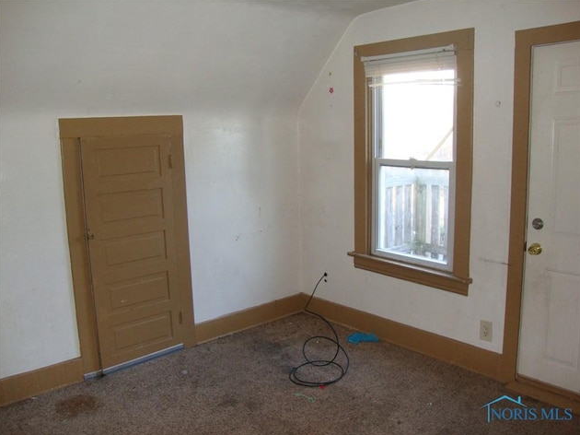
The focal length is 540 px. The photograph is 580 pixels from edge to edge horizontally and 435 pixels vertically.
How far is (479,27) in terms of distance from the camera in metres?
3.08

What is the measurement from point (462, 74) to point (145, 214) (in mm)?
2167

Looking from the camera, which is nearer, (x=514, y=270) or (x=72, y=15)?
(x=72, y=15)

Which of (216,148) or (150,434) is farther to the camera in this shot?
(216,148)

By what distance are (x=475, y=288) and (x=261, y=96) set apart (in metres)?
1.97

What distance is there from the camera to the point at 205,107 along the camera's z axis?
3.76 m

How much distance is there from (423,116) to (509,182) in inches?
28.7

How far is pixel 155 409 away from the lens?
3094 mm

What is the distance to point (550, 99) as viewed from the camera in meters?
2.85

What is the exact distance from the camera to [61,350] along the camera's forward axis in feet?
11.1

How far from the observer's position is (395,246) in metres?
3.85

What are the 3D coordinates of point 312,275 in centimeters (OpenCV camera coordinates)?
(18, 47, 444)

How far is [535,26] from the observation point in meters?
2.84

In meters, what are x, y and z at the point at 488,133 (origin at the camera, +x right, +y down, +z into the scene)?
(1.14, -0.48, 3.12)

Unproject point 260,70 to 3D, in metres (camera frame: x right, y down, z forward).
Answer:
(-0.20, -1.00, 3.68)

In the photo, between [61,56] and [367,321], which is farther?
[367,321]

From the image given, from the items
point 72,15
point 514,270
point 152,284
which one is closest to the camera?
point 72,15

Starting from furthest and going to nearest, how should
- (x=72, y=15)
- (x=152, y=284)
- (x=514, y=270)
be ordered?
(x=152, y=284) → (x=514, y=270) → (x=72, y=15)

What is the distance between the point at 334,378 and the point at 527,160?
5.62 ft

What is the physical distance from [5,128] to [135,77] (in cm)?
77

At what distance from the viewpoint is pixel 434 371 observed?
11.2 ft

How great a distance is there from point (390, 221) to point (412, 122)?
72 cm

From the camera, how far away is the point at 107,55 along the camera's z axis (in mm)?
2968
